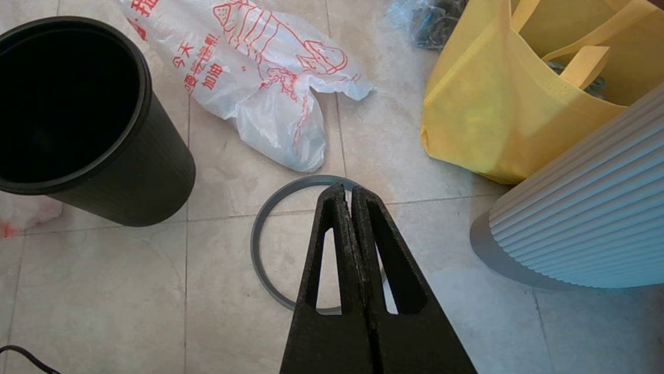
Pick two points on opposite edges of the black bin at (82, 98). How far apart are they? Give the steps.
Actual size ≈ 24.0 cm
Opposite edges: (55, 198), (104, 23)
Size in pixels = sqrt((104 - 55)^2 + (198 - 23)^2) = 182 px
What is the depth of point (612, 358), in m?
0.606
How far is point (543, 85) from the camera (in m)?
0.418
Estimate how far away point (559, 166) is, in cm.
42.2
